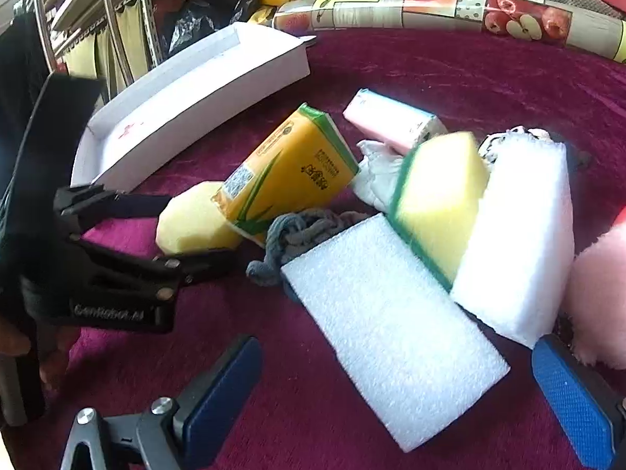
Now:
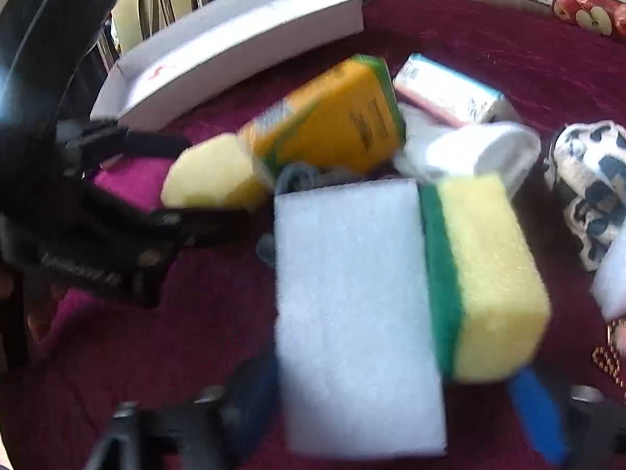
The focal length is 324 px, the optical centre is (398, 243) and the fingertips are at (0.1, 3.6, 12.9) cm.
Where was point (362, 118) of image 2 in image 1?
[313, 167]
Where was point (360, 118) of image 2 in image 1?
[311, 168]
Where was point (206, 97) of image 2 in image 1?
[178, 151]
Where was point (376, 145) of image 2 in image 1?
[330, 183]
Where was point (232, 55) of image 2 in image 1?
[197, 110]
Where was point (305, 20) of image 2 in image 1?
[257, 71]
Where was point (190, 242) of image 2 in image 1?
[189, 280]
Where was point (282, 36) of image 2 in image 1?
[239, 88]
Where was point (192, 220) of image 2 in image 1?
[187, 262]
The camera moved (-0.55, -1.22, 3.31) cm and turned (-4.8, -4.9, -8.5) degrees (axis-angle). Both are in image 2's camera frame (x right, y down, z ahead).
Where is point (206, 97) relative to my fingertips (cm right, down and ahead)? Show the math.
Match in image 1: (178, 151)
Lens distortion: too large to triangulate
Depth ≈ 23.1 cm
Right of the camera ≈ -17.2 cm
Down from the camera ≈ -13.0 cm
Offset = (right, down, depth) - fingertips = (-17.2, -13.0, 23.1) - (0.1, 3.6, 12.9) = (-17.3, -16.6, 10.2) cm
Would closing now pinch that exact spot? no
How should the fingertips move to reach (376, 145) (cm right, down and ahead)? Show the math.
Match in image 1: (330, 183)
Lens distortion: small
Without the rotation = (330, 183) rotated by (4.8, 4.9, 8.5) degrees = (369, 148)
Shift in x = 369 - 376 = -7 px, too small to triangulate
Depth ≈ 14.9 cm
Right of the camera ≈ -1.0 cm
Down from the camera ≈ -4.7 cm
Offset = (right, down, depth) - fingertips = (-1.0, -4.7, 14.9) - (0.1, 3.6, 12.9) = (-1.1, -8.3, 2.0) cm
Would closing now pinch that exact spot? no
